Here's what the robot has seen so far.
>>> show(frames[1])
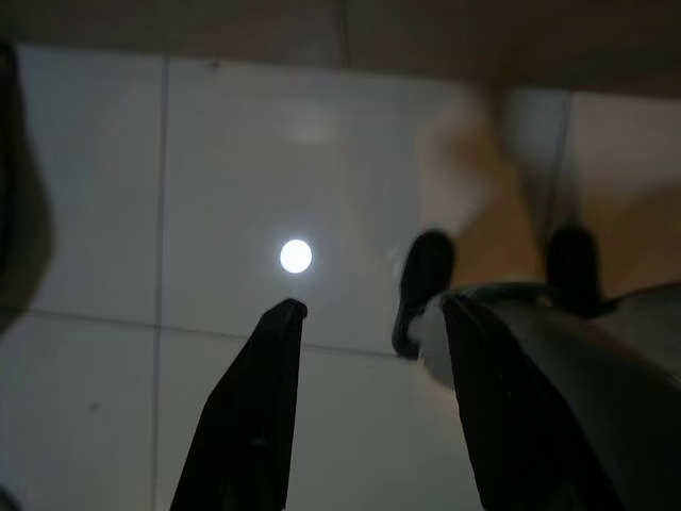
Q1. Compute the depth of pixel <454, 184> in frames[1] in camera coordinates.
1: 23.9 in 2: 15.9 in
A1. 1

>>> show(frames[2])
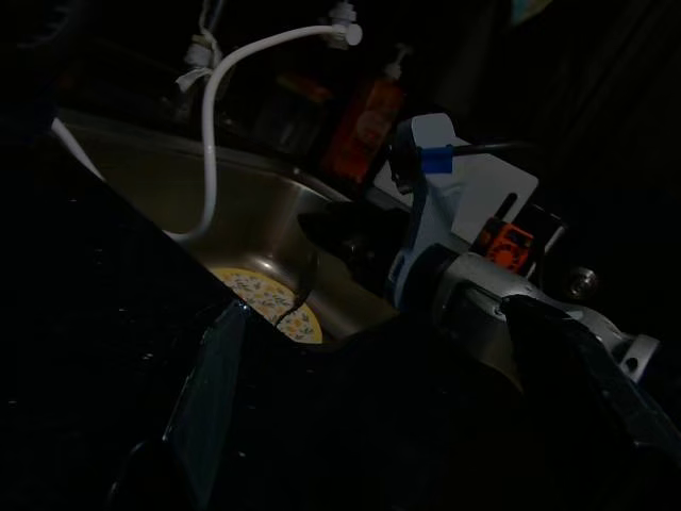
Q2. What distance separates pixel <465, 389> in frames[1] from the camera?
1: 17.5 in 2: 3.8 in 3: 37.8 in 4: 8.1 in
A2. 2

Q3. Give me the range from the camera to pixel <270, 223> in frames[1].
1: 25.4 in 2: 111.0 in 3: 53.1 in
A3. 1

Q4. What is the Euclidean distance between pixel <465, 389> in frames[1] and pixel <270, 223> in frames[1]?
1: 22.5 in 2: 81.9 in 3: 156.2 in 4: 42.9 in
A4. 1

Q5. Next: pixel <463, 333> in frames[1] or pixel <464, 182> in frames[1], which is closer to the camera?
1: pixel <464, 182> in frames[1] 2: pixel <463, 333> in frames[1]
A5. 2

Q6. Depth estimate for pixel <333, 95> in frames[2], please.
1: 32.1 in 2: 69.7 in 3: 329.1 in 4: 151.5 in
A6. 1

